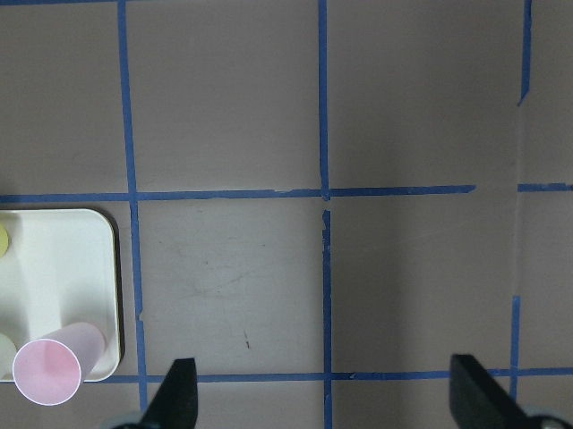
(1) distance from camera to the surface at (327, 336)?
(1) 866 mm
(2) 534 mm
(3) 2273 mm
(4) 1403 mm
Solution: 2
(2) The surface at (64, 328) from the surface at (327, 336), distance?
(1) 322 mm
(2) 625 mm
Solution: 1
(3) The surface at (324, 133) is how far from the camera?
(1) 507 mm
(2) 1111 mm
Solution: 1
